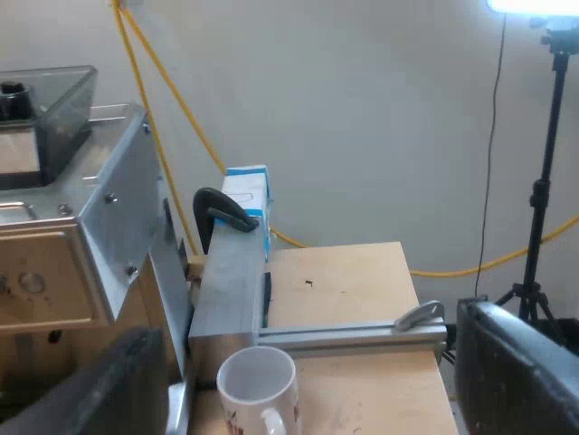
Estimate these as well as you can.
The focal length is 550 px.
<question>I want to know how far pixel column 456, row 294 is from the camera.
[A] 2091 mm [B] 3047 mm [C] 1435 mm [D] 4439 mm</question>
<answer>[C] 1435 mm</answer>
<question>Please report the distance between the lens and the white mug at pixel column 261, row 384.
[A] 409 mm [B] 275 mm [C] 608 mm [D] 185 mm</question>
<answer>[C] 608 mm</answer>
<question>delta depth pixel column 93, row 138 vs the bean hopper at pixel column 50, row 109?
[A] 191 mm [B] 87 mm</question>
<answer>[B] 87 mm</answer>
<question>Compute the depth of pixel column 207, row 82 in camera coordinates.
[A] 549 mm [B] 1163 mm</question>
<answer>[B] 1163 mm</answer>
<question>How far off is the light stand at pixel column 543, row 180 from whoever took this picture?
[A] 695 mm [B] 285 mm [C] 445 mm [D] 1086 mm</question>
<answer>[D] 1086 mm</answer>
